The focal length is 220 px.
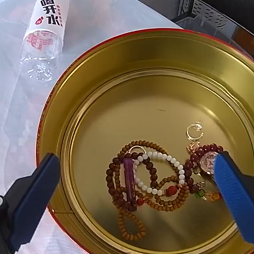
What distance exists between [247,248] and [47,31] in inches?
13.90

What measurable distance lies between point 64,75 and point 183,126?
16.0cm

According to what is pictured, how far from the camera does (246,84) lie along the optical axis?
262mm

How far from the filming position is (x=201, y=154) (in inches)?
10.06

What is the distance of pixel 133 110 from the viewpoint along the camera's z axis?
291 mm

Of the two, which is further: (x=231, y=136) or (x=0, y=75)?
(x=0, y=75)

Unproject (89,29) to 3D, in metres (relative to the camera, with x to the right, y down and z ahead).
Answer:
(-0.066, -0.166, 0.354)

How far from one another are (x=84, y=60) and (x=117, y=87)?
0.268 ft

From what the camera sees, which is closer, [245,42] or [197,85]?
[197,85]

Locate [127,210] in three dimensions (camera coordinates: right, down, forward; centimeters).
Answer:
(-0.1, 9.4, 23.8)

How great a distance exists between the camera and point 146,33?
244 mm

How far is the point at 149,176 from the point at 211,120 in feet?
0.37

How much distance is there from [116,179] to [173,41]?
0.591 ft

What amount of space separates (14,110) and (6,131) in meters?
0.03

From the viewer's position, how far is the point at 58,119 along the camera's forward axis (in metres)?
0.24

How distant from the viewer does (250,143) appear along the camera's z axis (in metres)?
0.27

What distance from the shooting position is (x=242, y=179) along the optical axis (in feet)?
0.28

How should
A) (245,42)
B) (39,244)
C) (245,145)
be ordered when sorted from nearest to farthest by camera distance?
(39,244) < (245,145) < (245,42)

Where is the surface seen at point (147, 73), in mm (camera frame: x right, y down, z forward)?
(29, -76, 309)

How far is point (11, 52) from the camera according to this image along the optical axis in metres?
0.33

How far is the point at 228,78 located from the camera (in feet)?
0.92

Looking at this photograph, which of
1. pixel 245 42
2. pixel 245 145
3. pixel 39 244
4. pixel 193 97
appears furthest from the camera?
pixel 245 42
